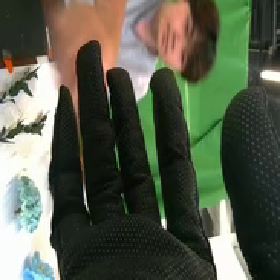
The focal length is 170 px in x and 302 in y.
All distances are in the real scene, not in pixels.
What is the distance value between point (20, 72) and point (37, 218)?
0.13 metres

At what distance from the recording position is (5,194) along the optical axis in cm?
21.0

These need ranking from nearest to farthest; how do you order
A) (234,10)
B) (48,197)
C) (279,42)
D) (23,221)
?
(23,221) < (48,197) < (234,10) < (279,42)

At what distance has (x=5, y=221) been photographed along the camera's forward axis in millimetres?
207

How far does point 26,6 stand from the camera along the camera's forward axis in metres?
0.28

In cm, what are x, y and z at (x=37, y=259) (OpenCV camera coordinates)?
(-15.6, 10.2, 25.2)

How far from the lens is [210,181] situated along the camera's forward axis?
183.1 centimetres

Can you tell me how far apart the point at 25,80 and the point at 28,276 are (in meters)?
0.17

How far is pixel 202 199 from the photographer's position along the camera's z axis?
190.6 centimetres

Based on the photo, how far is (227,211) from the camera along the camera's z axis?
4.00 meters

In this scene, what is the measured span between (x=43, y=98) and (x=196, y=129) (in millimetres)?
1603

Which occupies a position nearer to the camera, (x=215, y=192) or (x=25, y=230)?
(x=25, y=230)

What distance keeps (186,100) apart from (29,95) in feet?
5.08

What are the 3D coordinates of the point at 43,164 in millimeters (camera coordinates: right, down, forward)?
(-173, 25, 299)

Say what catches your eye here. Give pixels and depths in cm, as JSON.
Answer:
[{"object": "blue flower", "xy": [39, 273], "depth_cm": 23.5}, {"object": "pale teal flower", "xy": [28, 204], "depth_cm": 22.4}]

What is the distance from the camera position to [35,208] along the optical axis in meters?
0.23

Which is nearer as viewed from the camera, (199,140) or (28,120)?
(28,120)

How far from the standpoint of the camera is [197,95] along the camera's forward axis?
5.505 feet
